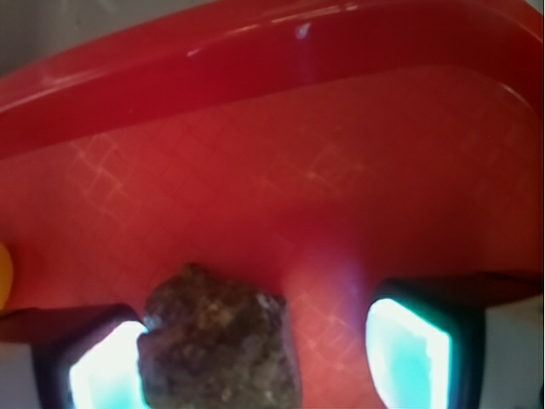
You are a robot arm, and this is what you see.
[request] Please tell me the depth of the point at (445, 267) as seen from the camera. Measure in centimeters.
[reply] 9.2 cm
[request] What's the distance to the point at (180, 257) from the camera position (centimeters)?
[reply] 10.5 cm
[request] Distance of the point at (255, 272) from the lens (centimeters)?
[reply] 10.1 cm
